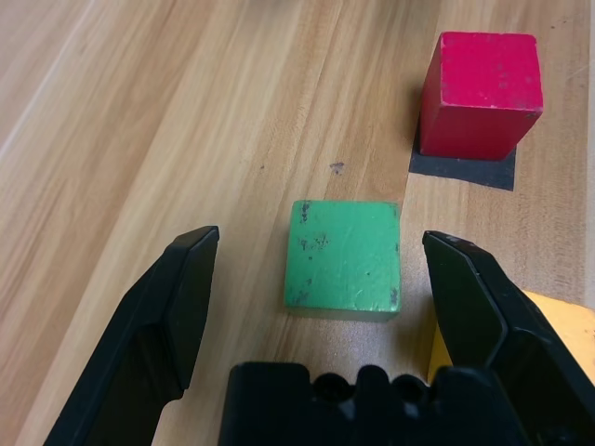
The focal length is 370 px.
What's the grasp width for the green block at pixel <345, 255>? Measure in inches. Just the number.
1.6

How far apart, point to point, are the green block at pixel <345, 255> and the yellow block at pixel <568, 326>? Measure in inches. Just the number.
2.9

